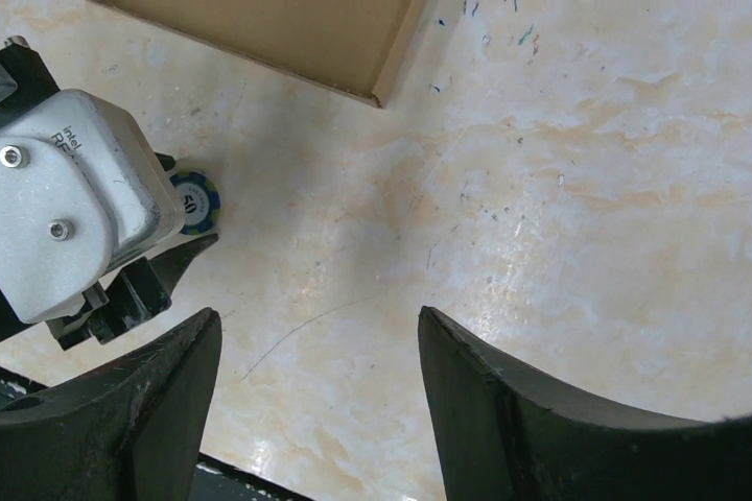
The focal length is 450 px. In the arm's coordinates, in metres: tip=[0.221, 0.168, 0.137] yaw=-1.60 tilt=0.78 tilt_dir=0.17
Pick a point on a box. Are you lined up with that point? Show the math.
Box: pixel (335, 42)
Spot straight below the gripper: (361, 265)
Offset right in the picture ≈ -0.015 m
Offset up in the picture ≈ 0.126 m
Picture right, in the arm's axes = (cos(yaw), sin(yaw)) = (cos(-1.60), sin(-1.60)) = (-0.029, -1.000)
Picture up, in the arm's axes = (-sin(yaw), cos(yaw)) = (1.000, -0.029)
Move = offset right · picture right + offset up · picture up = -0.015 · (-0.029, -1.000) + 0.126 · (1.000, -0.029) = (0.126, 0.011) m
Goal = tip + move = (0.221, 0.168) + (0.126, 0.011) = (0.347, 0.179) m
Length of the move = √(0.126² + 0.011²) = 0.126 m
Lined up (within 0.02 m)? 0.126 ≥ 0.02, so no
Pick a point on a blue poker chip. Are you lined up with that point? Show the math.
Blue poker chip: pixel (193, 187)
Spot straight below the gripper: (361, 265)
Offset right in the picture ≈ -0.104 m
Offset up in the picture ≈ 0.046 m
Picture right, in the arm's axes = (cos(yaw), sin(yaw)) = (cos(-1.60), sin(-1.60)) = (-0.029, -1.000)
Picture up, in the arm's axes = (-sin(yaw), cos(yaw)) = (1.000, -0.029)
Move = offset right · picture right + offset up · picture up = -0.104 · (-0.029, -1.000) + 0.046 · (1.000, -0.029) = (0.049, 0.103) m
Goal = tip + move = (0.221, 0.168) + (0.049, 0.103) = (0.270, 0.271) m
Length of the move = √(0.049² + 0.103²) = 0.114 m
Lined up (within 0.02 m)? 0.114 ≥ 0.02, so no
